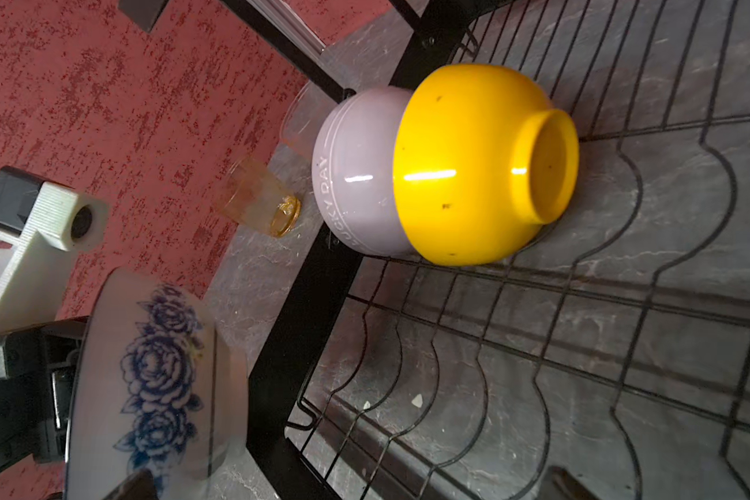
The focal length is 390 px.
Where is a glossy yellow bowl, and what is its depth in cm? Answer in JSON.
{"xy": [484, 148], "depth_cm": 18.3}
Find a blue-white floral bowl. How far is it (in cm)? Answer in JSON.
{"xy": [161, 381], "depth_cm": 13.4}
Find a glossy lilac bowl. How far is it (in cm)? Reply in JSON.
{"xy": [353, 150], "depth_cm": 24.3}
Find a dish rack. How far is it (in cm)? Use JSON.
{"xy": [672, 355], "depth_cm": 17.7}
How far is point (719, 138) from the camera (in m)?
0.20
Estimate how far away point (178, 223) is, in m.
0.70
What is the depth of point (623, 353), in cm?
19.2
